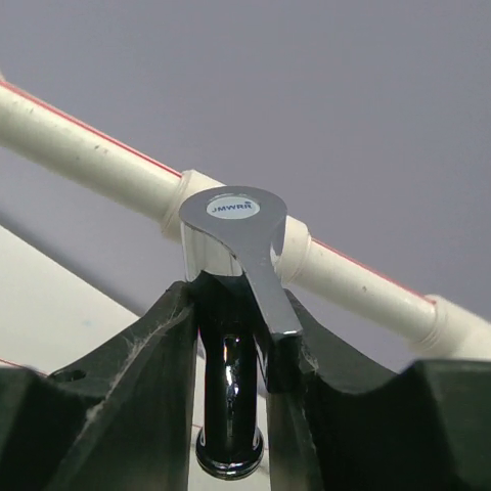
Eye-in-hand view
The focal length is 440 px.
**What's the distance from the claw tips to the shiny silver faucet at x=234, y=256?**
35 millimeters

